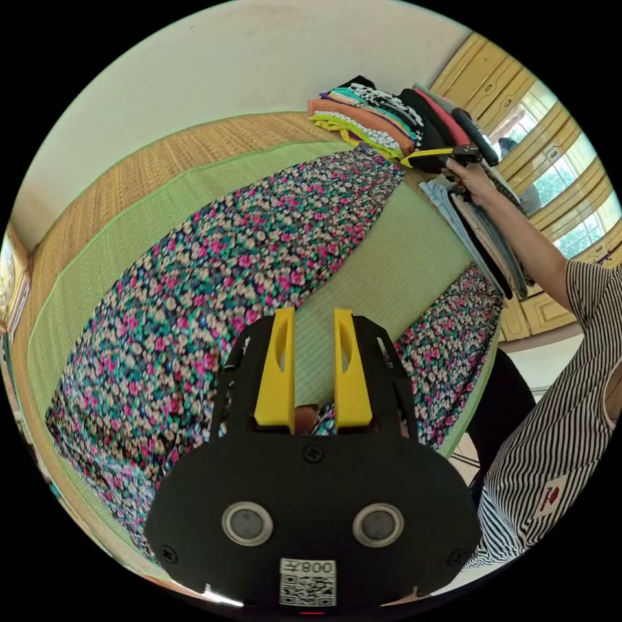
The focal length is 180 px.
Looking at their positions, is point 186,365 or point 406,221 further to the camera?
point 406,221

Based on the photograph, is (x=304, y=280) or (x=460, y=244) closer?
(x=304, y=280)

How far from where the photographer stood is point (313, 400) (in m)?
0.227

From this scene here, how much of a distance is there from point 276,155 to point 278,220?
23.6cm

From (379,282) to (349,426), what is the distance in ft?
0.914

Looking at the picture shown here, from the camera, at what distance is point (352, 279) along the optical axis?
290 mm

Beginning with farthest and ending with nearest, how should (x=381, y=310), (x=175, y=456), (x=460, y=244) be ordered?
(x=460, y=244) > (x=381, y=310) > (x=175, y=456)

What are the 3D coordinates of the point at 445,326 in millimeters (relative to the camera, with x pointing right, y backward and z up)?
(264, -312, -19)

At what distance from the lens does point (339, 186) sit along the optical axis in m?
0.335

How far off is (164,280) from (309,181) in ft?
1.074

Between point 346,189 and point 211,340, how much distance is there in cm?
38.8

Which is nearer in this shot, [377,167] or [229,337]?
[229,337]

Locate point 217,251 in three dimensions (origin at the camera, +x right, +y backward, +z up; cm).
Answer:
(-14.4, -24.0, 9.9)

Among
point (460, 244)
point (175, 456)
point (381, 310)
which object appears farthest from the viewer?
point (460, 244)

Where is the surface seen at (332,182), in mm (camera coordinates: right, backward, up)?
(39, -334, 293)

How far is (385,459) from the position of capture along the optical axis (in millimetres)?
44

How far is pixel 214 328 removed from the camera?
21.6cm

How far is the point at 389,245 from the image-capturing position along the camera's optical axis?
1.090 ft

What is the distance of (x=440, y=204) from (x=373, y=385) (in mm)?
645

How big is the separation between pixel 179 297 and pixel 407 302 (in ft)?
1.204

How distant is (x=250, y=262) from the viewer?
24.8 centimetres

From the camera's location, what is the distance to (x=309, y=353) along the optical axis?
24.3 centimetres

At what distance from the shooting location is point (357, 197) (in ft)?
1.110
